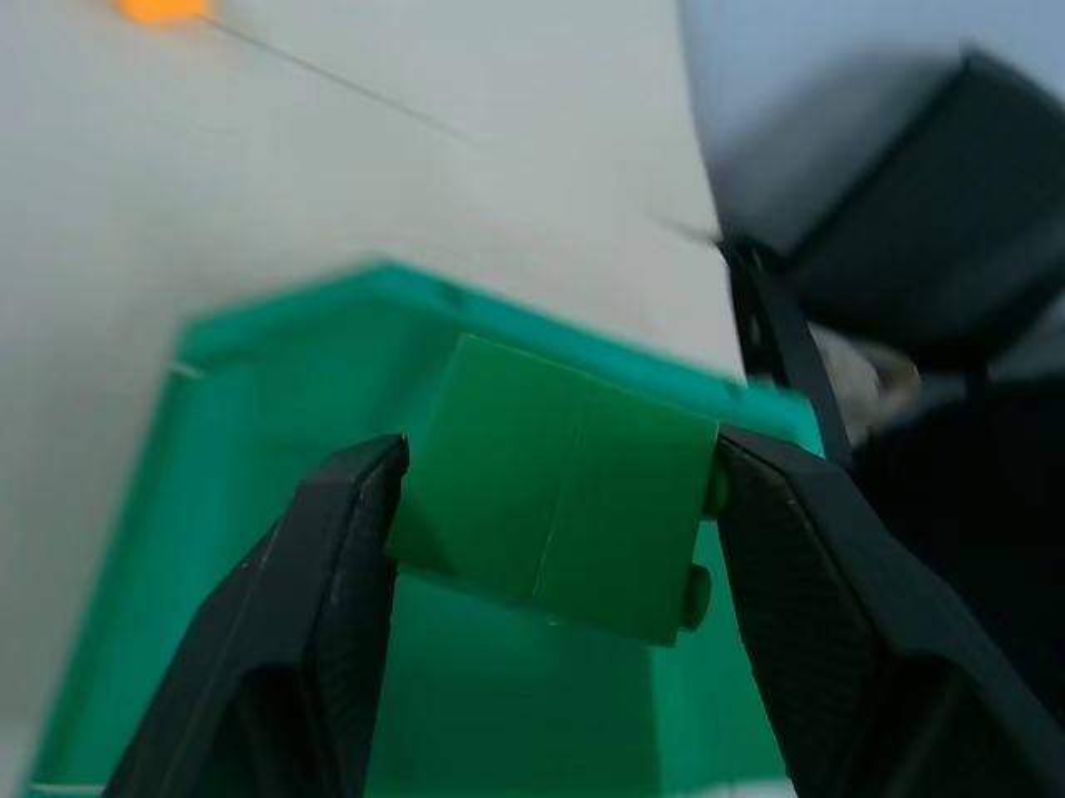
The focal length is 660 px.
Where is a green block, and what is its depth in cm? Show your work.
Pixel: (559, 507)
Opposite edges: (524, 607), (595, 376)
Apparent size = sqrt((595 - 524)^2 + (607 - 376)^2) = 242 px
Real size: about 3.3 cm
Distance = focal length * real size / apparent size = 660 * 3.3 / 242 = 9.0 cm
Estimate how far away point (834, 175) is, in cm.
83.7
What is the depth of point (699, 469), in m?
0.092
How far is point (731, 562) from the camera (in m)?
0.092
